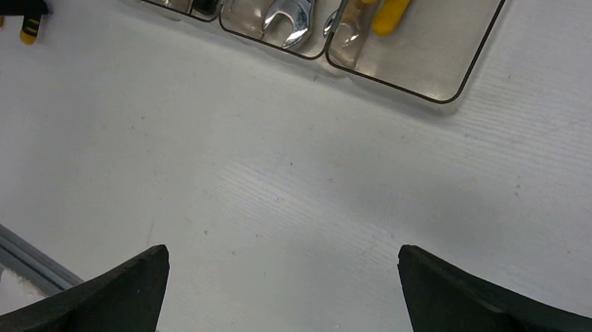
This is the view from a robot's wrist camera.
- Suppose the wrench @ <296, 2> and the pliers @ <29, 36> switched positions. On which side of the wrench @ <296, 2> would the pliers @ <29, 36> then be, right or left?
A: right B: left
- A
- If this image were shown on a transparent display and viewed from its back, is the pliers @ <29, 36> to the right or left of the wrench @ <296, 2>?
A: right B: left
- A
